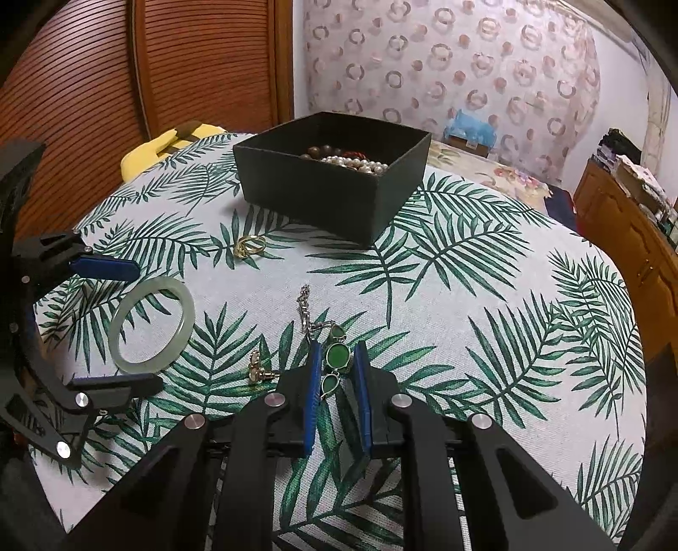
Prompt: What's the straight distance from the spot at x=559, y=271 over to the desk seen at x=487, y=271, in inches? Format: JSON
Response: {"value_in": 3.5}

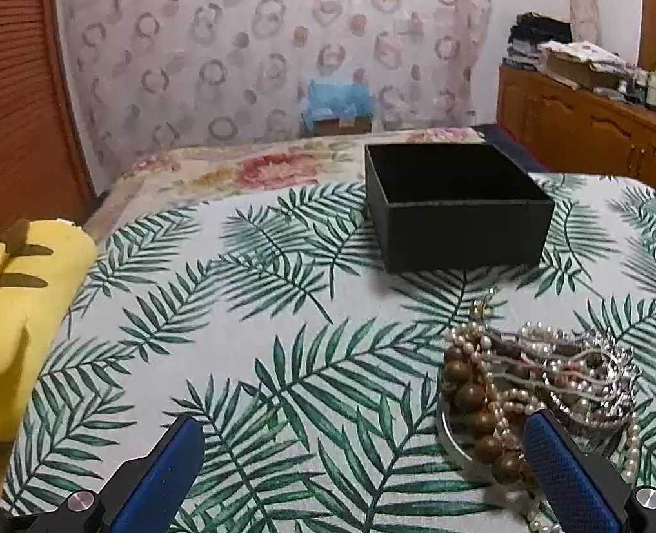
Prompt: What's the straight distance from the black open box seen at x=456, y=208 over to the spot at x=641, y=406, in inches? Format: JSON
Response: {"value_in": 6.9}

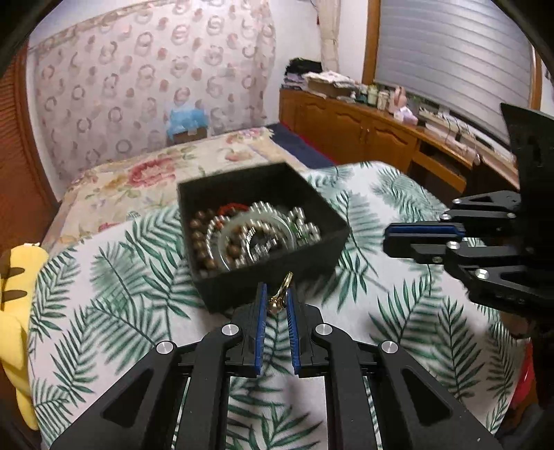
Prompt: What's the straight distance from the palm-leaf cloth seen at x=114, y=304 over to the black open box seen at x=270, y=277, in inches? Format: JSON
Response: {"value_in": 6.3}

